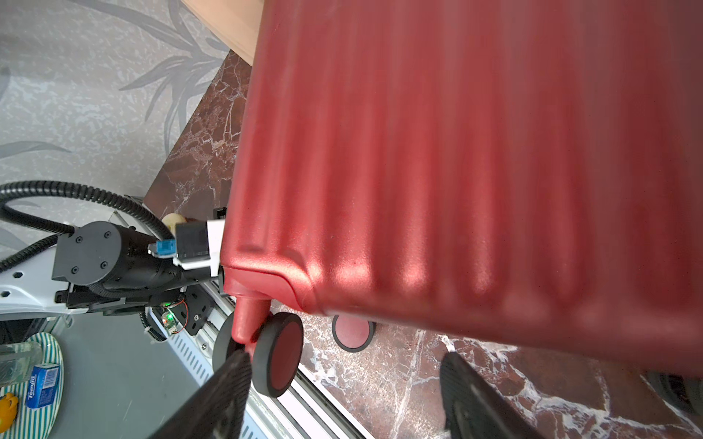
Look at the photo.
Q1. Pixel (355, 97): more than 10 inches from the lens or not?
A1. no

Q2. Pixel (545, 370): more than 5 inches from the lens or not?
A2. yes

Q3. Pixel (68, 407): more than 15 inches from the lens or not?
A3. yes

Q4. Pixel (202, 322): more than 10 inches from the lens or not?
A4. yes

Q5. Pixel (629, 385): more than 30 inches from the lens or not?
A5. no

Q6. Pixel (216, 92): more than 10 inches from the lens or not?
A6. yes

